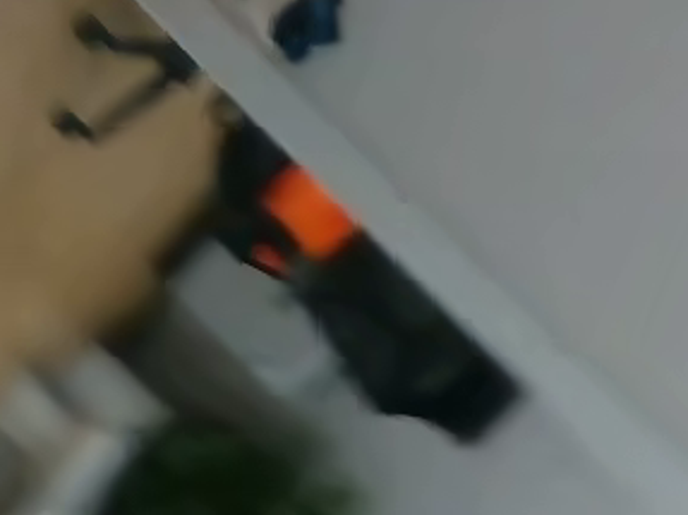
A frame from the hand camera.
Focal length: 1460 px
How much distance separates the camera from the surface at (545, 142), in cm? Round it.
147 centimetres
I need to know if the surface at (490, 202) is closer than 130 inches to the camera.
Yes
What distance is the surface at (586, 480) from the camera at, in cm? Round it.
401 centimetres
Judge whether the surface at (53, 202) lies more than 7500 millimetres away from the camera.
No
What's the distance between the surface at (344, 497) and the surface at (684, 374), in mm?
2907 millimetres
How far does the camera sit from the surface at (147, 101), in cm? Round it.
337 centimetres
